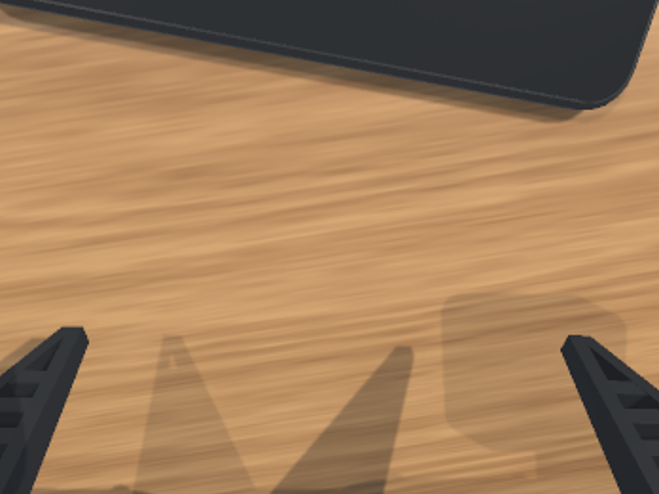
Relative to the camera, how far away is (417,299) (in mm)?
142

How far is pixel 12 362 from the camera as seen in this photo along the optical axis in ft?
0.437

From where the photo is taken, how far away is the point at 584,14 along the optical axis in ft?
0.380

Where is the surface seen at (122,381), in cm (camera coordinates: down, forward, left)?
(3.8, 13.9, 5.9)

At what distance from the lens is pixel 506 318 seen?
14.7 cm

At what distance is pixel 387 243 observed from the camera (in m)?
0.136

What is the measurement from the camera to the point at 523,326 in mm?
148

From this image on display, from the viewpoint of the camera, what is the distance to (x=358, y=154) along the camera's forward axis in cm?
12.7

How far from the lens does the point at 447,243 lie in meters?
0.138

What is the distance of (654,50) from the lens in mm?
129
